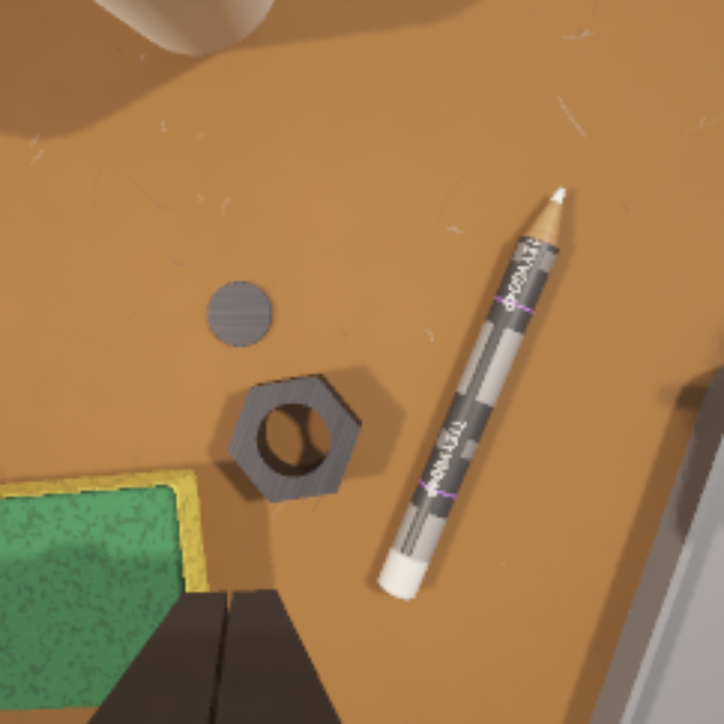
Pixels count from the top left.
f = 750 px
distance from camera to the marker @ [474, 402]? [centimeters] 24.8 centimeters
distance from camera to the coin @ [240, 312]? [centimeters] 25.9 centimeters
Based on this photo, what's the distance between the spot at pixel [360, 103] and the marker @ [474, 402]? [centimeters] 10.8 centimeters
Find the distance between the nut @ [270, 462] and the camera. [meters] 0.250 meters
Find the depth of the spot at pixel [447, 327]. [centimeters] 26.0 centimeters
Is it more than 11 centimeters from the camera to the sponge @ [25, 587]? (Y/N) Y
